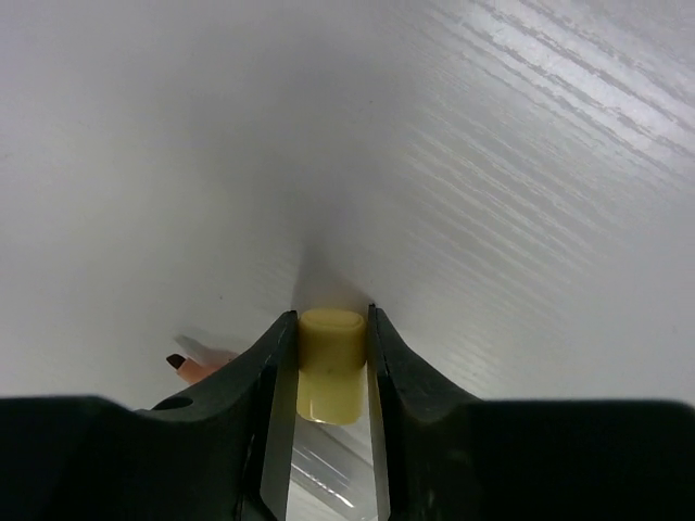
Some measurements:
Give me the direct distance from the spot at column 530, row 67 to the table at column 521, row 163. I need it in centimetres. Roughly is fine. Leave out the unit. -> 3
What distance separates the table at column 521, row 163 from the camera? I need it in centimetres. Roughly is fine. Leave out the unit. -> 13
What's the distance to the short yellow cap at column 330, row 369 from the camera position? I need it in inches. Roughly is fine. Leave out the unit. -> 5
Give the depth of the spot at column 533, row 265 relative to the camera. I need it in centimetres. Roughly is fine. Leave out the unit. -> 14
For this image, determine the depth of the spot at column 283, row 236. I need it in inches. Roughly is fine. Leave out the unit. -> 6
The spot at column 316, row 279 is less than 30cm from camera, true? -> yes
